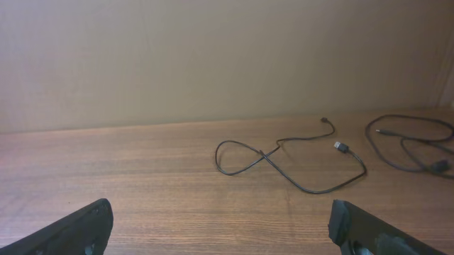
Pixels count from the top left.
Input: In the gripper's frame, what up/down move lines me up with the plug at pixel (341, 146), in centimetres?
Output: down 15.0 centimetres
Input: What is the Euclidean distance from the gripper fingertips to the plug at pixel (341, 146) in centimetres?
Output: ~42.2 centimetres
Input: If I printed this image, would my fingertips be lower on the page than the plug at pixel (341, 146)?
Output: yes
